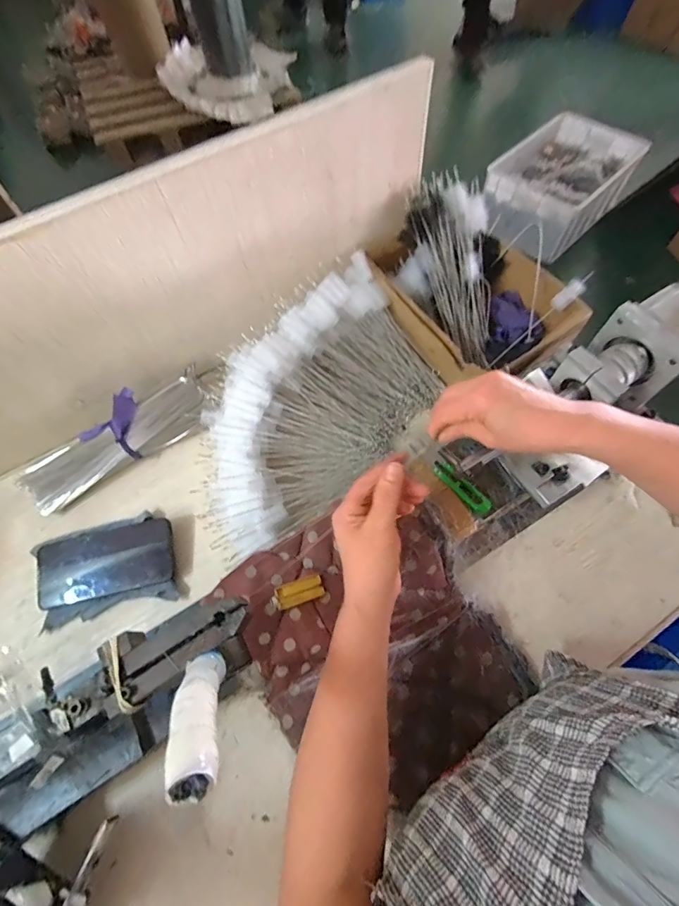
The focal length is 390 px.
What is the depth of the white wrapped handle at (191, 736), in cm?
23.7
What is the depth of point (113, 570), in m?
0.470
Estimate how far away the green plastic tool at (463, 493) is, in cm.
46.7
